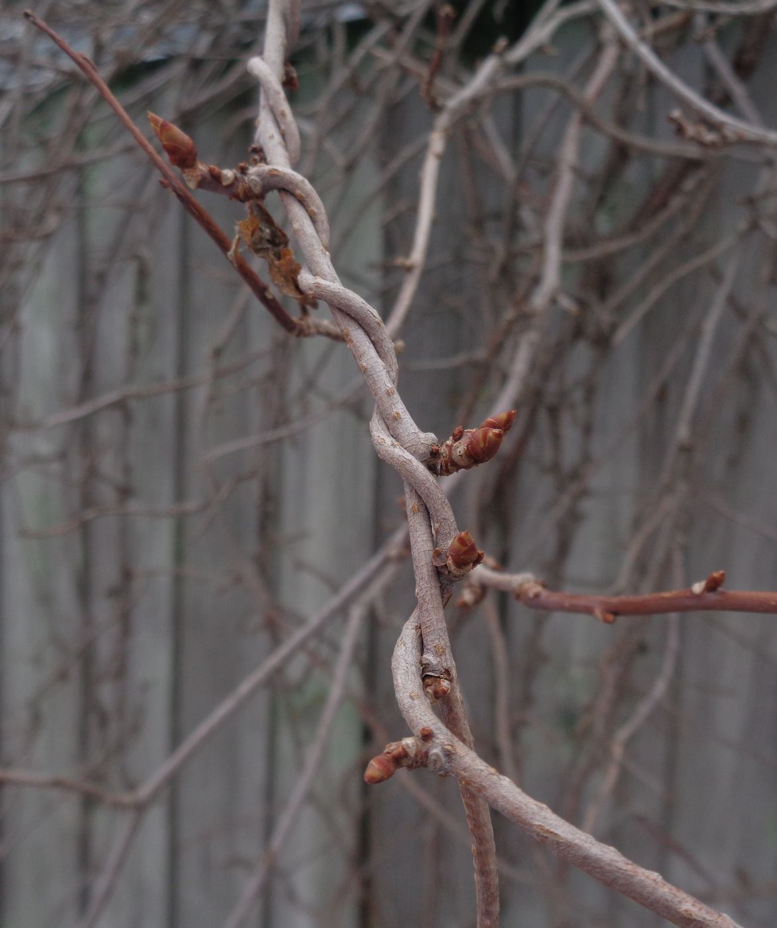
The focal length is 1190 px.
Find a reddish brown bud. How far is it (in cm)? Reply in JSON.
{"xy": [174, 143], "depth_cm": 13.3}
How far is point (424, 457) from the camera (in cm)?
12.0
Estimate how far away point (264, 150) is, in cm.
15.1
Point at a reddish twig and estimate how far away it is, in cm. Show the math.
Position in the image: (174, 182)
Endpoints: (32, 12), (297, 332)
Apparent span = √((297 − 32)² + (332 − 12)²) = 415 px
Real span ≈ 5.2 cm
Distance from the camera = focal length × real span ÷ apparent span = 1190 × 5.2 ÷ 415 = 14.9 cm
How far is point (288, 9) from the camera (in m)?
0.168
